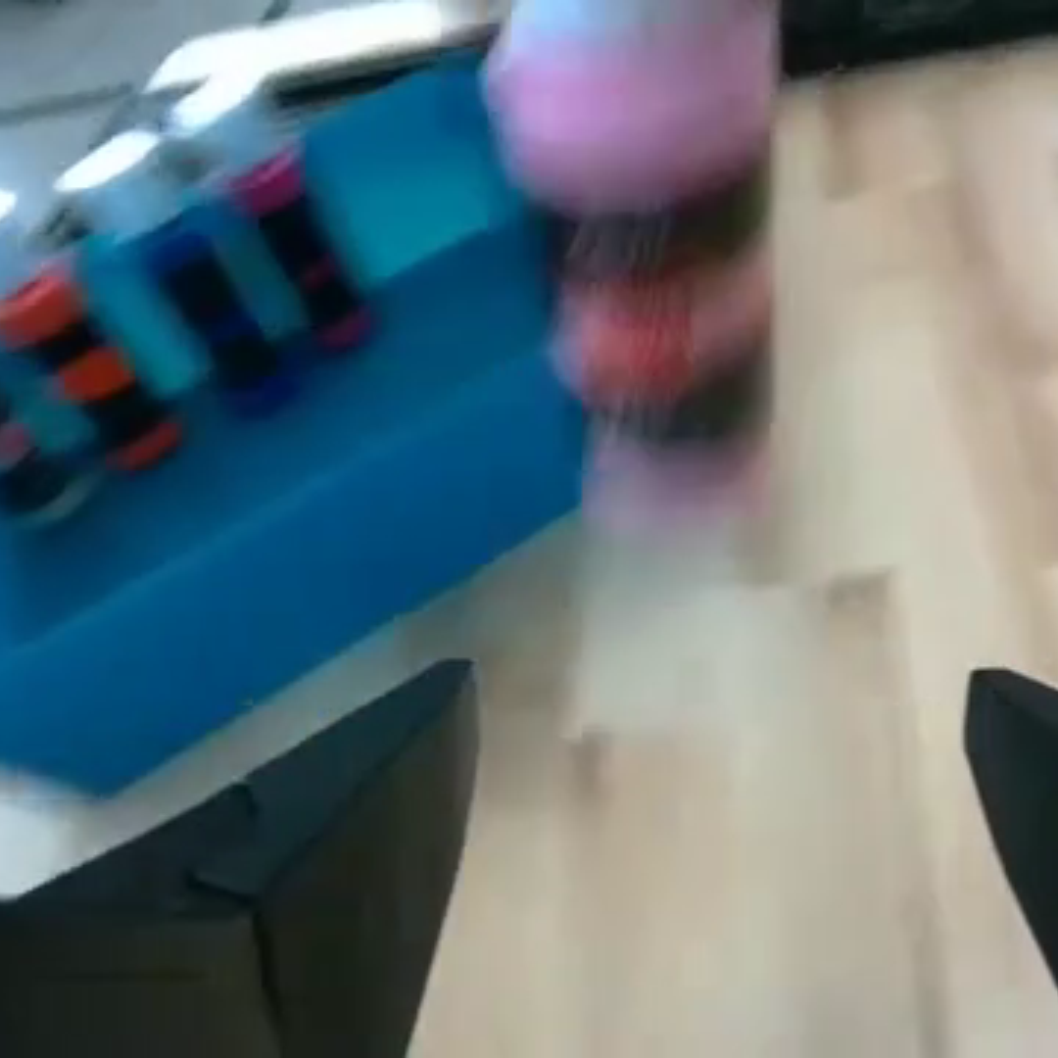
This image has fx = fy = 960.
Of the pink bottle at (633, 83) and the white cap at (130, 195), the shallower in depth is the pink bottle.
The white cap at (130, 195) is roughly 2.9 cm across.
